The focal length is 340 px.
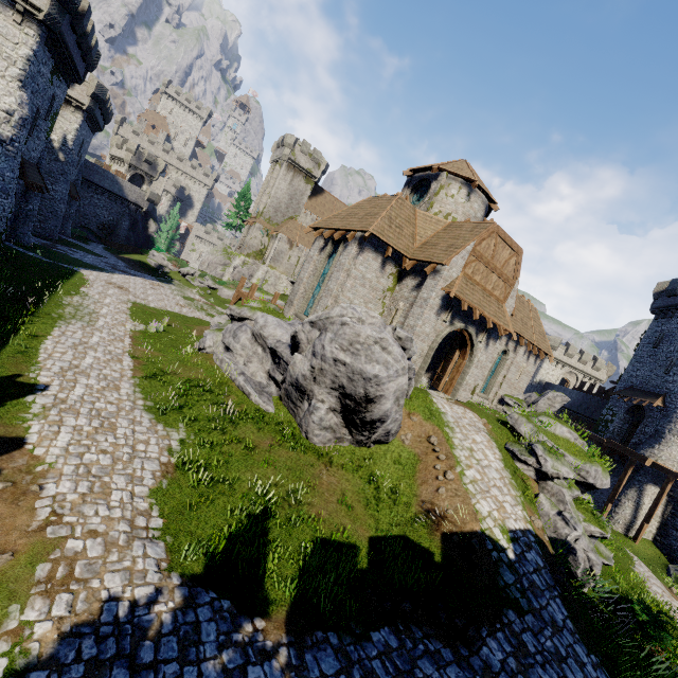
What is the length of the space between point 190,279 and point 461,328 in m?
39.3

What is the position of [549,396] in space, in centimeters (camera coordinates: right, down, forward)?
(1581, 434, 2548)

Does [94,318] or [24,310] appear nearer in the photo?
[24,310]

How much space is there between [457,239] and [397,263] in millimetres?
3199

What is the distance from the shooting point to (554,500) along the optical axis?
1407 cm

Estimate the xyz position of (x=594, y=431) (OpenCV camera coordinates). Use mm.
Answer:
(26862, 9733, 35594)

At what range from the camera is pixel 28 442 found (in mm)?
8164

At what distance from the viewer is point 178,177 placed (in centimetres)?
7762

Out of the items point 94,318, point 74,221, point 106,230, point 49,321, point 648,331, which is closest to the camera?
point 49,321

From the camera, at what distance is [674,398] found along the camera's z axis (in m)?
28.0

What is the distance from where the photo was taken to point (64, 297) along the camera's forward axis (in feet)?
62.6

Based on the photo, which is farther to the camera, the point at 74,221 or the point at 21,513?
the point at 74,221

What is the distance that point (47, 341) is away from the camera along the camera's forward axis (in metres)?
13.4

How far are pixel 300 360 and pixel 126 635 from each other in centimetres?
916

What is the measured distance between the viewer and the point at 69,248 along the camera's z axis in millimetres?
36156

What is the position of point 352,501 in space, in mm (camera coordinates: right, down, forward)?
(439, 5385, 11227)

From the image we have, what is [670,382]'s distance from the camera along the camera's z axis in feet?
95.7

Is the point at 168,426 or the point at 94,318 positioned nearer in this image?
the point at 168,426

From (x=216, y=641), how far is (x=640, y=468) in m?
34.2

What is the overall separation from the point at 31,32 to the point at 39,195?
13.0m

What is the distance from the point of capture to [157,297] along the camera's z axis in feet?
99.0

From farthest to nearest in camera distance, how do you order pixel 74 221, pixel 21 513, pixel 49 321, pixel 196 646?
pixel 74 221 → pixel 49 321 → pixel 21 513 → pixel 196 646

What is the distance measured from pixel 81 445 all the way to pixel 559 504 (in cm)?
1697
